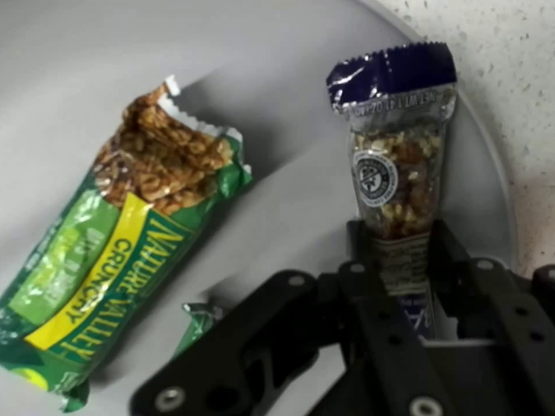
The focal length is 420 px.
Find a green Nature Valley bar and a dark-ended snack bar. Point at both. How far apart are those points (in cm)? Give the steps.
Green Nature Valley bar: pixel (115, 255), depth ≈ 14.2 cm
Dark-ended snack bar: pixel (398, 179), depth ≈ 14.2 cm
Offset in the image plane ≈ 9.8 cm
Depth offset = 14.2 − 14.2 = 0.0 cm
Distance = √(offset in the image plane² + depth offset²) = √(9.8² + 0.0²) = 9.8 cm
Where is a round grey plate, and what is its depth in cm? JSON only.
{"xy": [282, 208], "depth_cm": 17.2}
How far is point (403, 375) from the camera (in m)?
0.076
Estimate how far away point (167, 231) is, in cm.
14.1
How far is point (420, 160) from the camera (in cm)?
14.0
